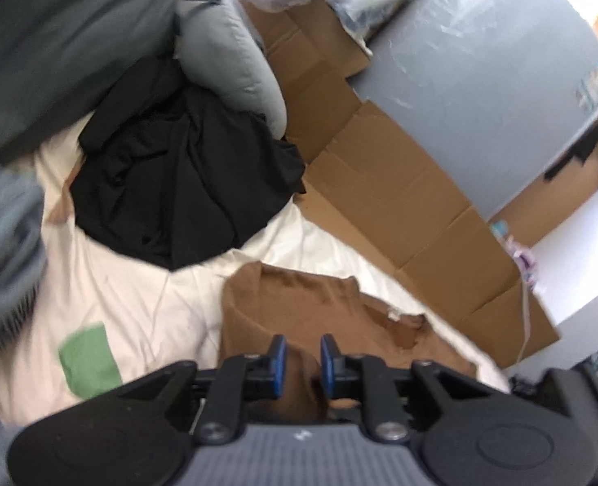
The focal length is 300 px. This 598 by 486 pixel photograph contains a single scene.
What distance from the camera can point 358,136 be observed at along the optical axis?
0.561m

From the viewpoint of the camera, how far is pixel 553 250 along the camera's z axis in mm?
687

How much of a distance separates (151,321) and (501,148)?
0.654 meters

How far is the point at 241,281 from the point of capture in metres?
0.285

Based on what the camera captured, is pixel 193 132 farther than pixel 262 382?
Yes

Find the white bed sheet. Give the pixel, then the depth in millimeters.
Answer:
(142, 301), 231 millimeters

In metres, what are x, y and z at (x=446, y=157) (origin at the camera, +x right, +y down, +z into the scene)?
(0.296, -0.179, 0.539)

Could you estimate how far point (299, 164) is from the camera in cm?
38.3

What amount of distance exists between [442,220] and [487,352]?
15.20 inches

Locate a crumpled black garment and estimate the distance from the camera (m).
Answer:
[183,187], 0.283 m

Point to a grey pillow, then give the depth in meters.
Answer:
(232,65), 0.299 meters

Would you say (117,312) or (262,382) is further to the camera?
(117,312)

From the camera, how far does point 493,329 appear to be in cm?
60.5

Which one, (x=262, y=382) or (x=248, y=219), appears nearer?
(x=262, y=382)

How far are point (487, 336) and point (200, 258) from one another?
0.692 metres

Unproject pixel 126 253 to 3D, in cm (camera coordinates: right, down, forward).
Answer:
(-15.9, 0.7, 24.5)

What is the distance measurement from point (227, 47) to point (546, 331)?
34.12 inches

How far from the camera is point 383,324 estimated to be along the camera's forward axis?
42.8 cm

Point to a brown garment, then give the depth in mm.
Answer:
(306,305), 358 mm

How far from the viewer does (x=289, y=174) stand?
36.9 cm

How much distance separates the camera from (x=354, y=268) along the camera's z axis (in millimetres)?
487
